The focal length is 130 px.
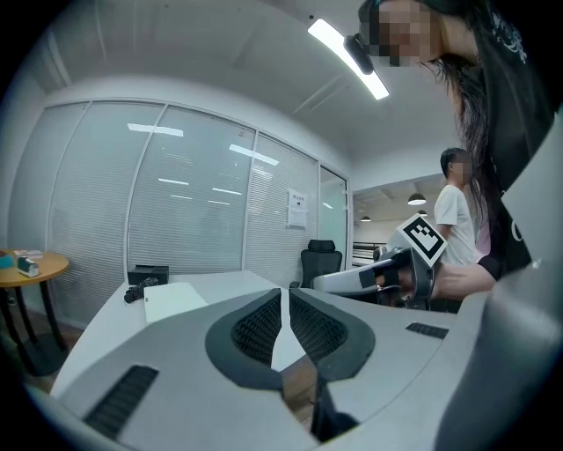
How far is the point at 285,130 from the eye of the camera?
1.581 metres

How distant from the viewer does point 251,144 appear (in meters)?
1.320

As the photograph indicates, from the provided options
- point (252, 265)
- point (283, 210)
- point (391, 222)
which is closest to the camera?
point (252, 265)

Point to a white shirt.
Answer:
(453, 212)

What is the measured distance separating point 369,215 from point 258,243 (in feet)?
19.519

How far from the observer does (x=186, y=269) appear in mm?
962

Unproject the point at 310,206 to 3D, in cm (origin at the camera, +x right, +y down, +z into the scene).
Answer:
(38.1, -26.5, 178.8)

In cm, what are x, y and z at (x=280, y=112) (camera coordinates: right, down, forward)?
(-2.9, -159.1, 152.8)

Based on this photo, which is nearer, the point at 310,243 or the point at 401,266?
the point at 401,266

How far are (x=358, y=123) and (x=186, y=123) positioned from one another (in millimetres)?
2880

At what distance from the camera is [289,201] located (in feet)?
5.223

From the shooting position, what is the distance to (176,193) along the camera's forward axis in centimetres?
93.6

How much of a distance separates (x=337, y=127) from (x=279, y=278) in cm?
293.1

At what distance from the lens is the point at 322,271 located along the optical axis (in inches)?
57.12

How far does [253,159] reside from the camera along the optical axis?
4.371ft

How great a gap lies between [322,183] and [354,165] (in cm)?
115.1

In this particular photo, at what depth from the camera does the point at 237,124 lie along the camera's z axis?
48.09 inches

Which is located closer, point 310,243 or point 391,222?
point 310,243
